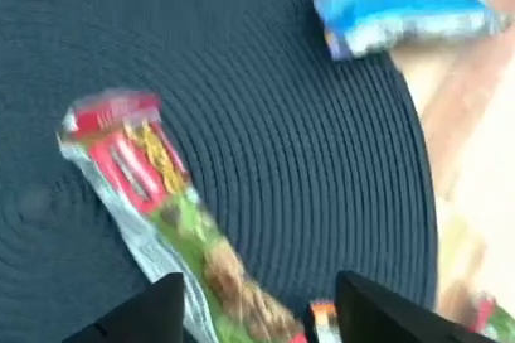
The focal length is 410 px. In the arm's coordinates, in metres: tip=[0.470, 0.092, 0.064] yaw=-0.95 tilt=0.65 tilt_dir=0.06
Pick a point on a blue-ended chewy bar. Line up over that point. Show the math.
Blue-ended chewy bar: pixel (369, 17)
Where the gripper would land: (215, 294)
Error right in the picture ≈ 0.074 m
Error up in the picture ≈ 0.128 m
Picture right, in the arm's axes = (cos(yaw), sin(yaw)) = (cos(-0.95), sin(-0.95)) = (0.582, -0.813)
Picture up, in the arm's axes = (-sin(yaw), cos(yaw)) = (0.813, 0.582)
Move = error right × picture right + error up × picture up = 0.074 × (0.582, -0.813) + 0.128 × (0.813, 0.582) = (0.147, 0.014) m
Target = tip + move = (0.470, 0.092) + (0.147, 0.014) = (0.617, 0.106) m
Distance to move = √(0.147² + 0.014²) = 0.148 m
Lined up before moving (within 0.02 m)? 0.148 ≥ 0.02, so no
